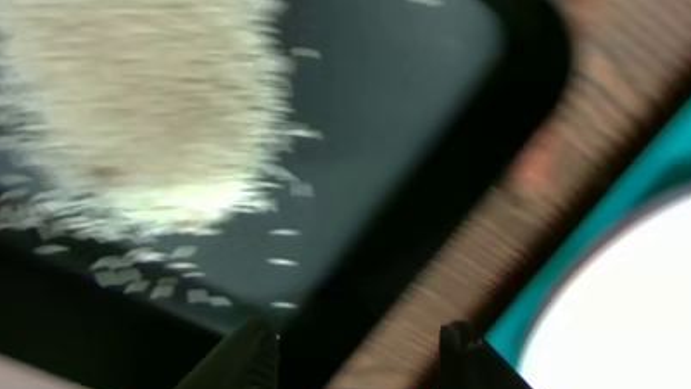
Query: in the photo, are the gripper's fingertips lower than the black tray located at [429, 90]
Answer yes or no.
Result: Yes
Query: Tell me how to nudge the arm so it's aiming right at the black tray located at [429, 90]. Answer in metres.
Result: Right 0.025 m, up 0.001 m
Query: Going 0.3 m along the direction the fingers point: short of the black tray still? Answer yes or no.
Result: No
